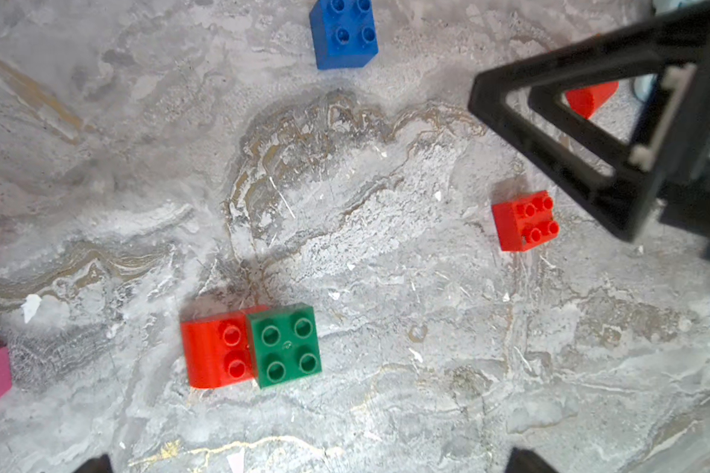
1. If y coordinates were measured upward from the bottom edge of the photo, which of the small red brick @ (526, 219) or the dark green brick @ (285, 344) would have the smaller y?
The dark green brick.
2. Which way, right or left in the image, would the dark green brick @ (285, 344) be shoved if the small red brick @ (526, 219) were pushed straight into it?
Left.
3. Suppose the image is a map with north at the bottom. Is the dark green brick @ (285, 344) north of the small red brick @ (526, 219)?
Yes.
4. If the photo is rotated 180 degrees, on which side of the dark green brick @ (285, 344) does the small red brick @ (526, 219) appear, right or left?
Left.
